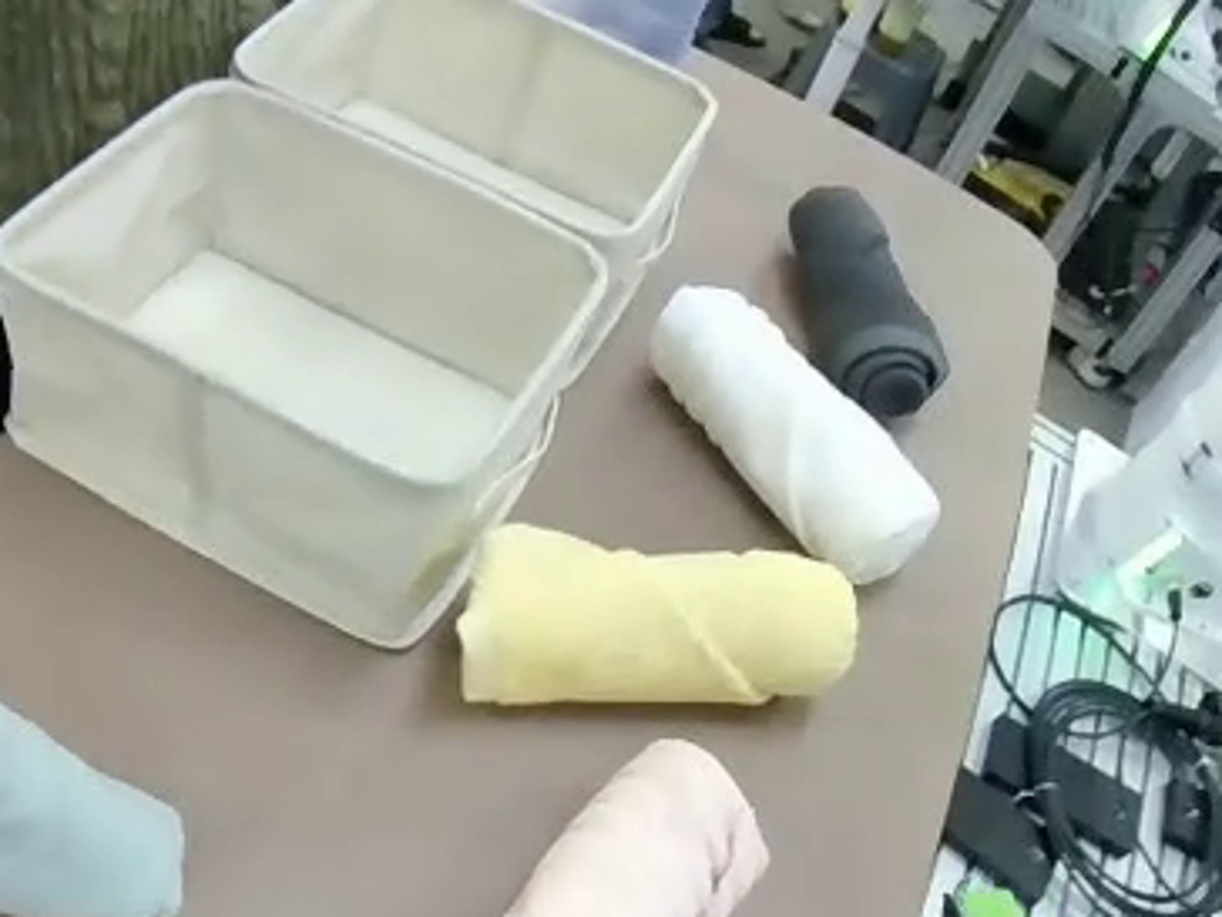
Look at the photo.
Operator: Does the yellow towel seen at (569,619) span less than 3 cm in width? (Y/N)
Robot: N
Operator: Relative to the yellow towel seen at (569,619), how far left/right, up/down and forward/back is the pink towel seen at (642,878), using the camera's directions?
Robot: right by 2.8 cm; down by 11.5 cm; back by 7.4 cm
